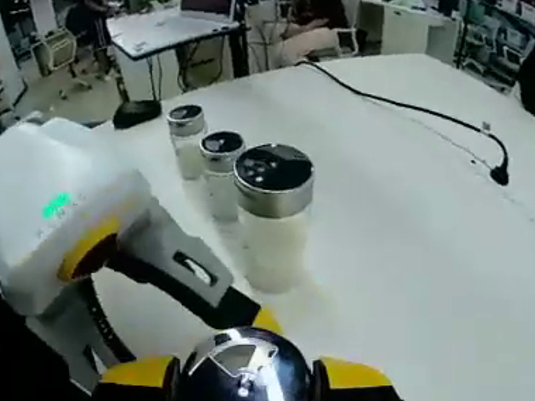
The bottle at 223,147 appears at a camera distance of 27.4 centimetres.
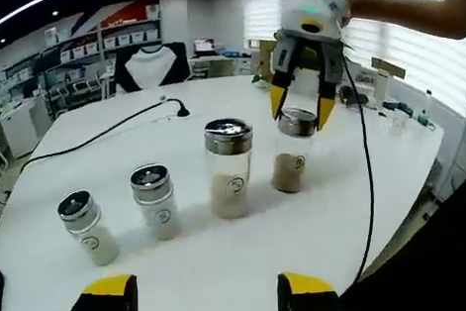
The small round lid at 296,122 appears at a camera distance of 24.9 centimetres.
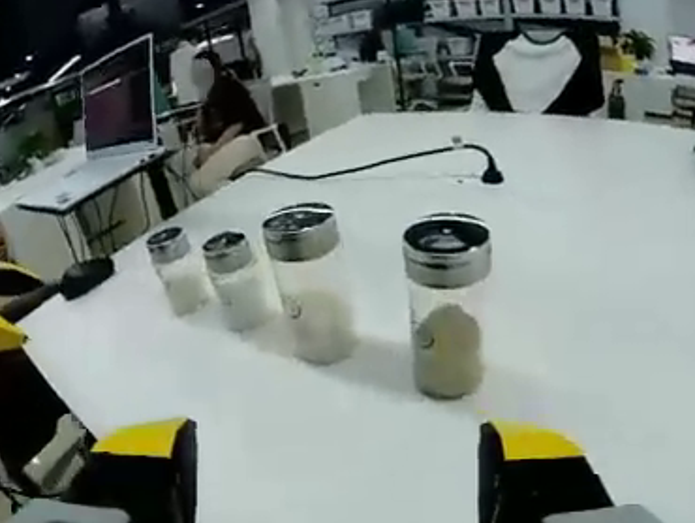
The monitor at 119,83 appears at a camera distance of 73.9 centimetres.
